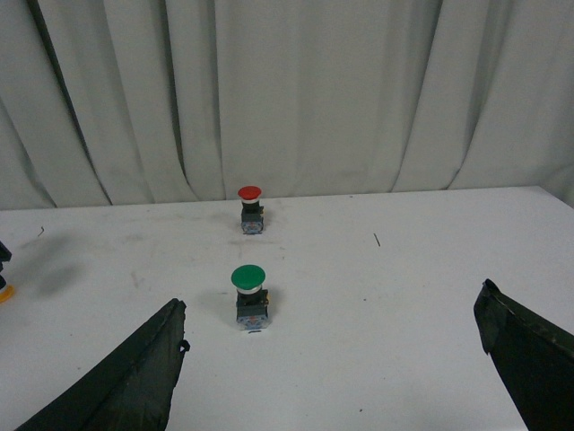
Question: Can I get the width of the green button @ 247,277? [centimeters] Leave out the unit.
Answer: 3.7

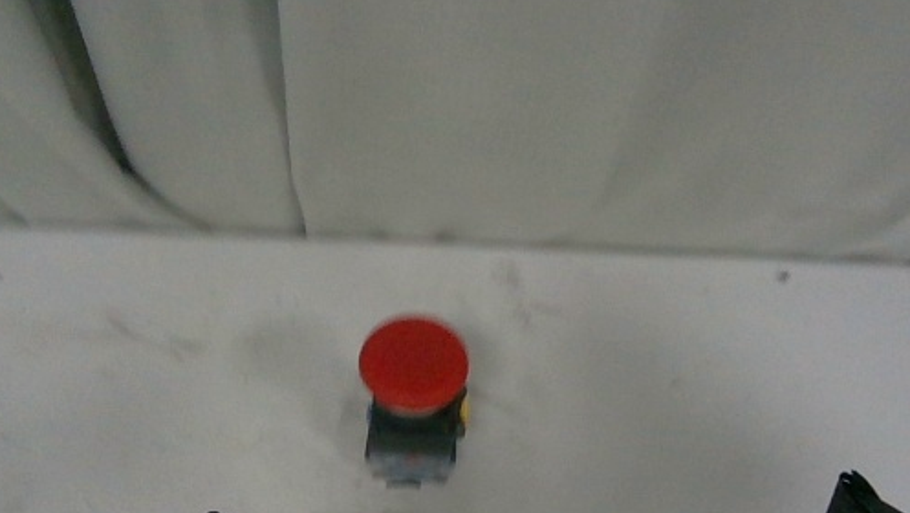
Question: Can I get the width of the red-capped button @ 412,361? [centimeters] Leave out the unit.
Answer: 3.7

